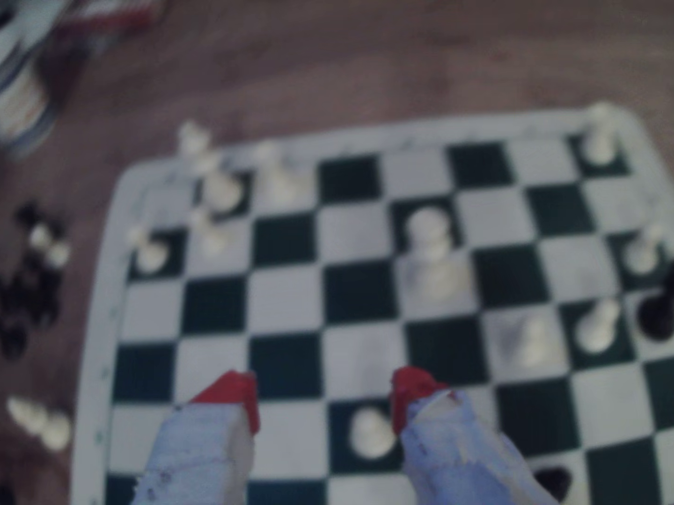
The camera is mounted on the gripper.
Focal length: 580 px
[request] Give me the depth of the spot at <267, 296>.
[reply] 26.2 centimetres
[request] Estimate the distance from the camera to the spot at <111, 348>.
[reply] 26.0 centimetres
[request] The spot at <137, 243> or the spot at <305, 383>: which one is nearer the camera?
[reply] The spot at <305, 383>
[request] please estimate depth for the spot at <448, 147>
[reply] 29.1 centimetres
[request] Camera distance of the spot at <633, 152>?
[reply] 27.5 centimetres
[request] How far are the spot at <552, 163> and the spot at <633, 152> from each other?
[reply] 5.2 centimetres
[request] How far away from the viewer does the spot at <552, 163> sit?
[reply] 27.8 centimetres
[request] What's the straight distance from the spot at <137, 243> over to the spot at <111, 348>?
[reply] 5.9 centimetres
